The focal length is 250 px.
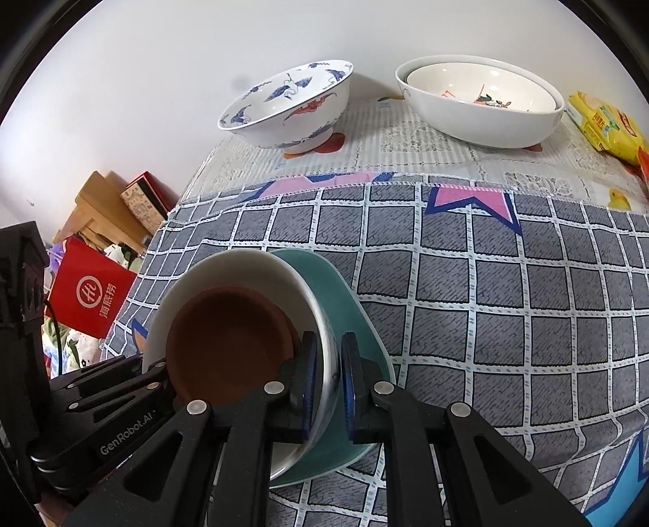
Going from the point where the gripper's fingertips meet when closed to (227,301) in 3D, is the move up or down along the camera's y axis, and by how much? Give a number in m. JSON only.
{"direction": "up", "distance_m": 0.023}

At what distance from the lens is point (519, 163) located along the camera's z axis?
17.2 cm

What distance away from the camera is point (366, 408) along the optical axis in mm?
74

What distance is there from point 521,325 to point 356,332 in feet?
0.36

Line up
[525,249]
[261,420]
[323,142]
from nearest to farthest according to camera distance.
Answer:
[261,420], [525,249], [323,142]

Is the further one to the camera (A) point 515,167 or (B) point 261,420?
(A) point 515,167

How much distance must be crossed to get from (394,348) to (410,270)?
2.13 inches

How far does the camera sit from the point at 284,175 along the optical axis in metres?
0.27

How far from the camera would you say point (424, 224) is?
0.574 feet

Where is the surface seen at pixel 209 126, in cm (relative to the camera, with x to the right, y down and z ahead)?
(-23.9, -29.8, 39.0)

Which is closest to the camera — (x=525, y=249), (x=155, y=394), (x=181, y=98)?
(x=155, y=394)

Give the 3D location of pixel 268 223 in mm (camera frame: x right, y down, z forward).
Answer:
(-56, -49, 220)

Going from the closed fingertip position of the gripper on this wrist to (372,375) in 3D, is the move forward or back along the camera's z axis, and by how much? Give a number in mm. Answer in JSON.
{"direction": "back", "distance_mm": 38}

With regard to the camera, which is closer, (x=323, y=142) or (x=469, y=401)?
(x=469, y=401)

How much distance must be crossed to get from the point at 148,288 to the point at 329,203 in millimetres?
249

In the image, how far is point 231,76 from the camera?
0.965 feet

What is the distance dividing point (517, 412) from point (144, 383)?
20.8cm

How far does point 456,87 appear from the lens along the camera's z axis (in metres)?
0.23

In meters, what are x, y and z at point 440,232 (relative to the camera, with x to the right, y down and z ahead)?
(0.083, -0.033, 0.171)

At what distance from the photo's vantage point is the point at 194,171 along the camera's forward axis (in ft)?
1.66

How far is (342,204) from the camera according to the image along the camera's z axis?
7.93 inches

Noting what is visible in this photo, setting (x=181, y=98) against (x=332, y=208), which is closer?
(x=332, y=208)

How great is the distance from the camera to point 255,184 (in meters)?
0.28

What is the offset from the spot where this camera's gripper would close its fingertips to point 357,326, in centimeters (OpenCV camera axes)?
(1.4, -1.0, 0.2)

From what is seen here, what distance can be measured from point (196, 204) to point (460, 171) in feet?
1.08

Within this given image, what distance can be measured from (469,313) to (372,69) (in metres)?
0.35

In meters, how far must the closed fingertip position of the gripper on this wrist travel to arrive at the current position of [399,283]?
0.07
